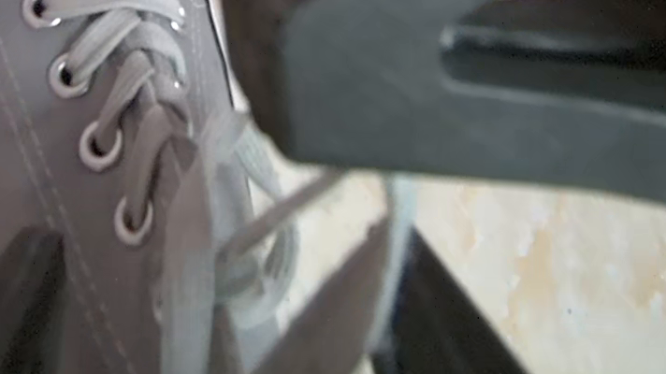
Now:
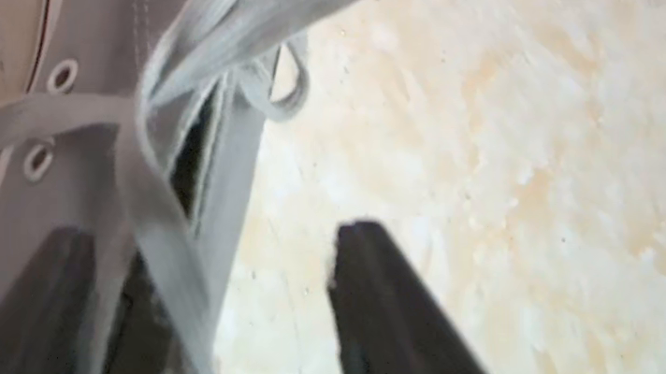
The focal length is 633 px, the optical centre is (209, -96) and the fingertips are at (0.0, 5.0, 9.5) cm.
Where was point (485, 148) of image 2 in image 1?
[479, 221]
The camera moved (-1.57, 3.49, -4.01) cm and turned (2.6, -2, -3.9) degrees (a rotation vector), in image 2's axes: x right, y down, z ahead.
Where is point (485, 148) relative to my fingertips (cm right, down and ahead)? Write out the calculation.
In image 1: (479, 221)
Lens distortion: small
Without the rotation = (479, 221) rotated by (-2.6, 2, 3.9) degrees = (488, 282)
Disparity in y = 282 − 148 = 134 px
Pixels from centre = 282 − (-96) = 378 px
Depth = (focal length × move down − pixels from centre × move ahead) ÷ disparity = (633 × 3.49 − 378 × (-4.01)) ÷ 134 = (2209.17 − (-1515.78)) ÷ 134 = 3724.95 ÷ 134 = 27.8 cm
Right of the camera ≈ 12.1 cm
Down from the camera ≈ 10.0 cm
Offset = (right, down, depth) − fingertips = (12.1, 10.0, 27.8) − (0.0, 5.0, 9.5) = (12.1, 5.0, 18.3) cm
If I closed now, would that point be between the fingertips? no
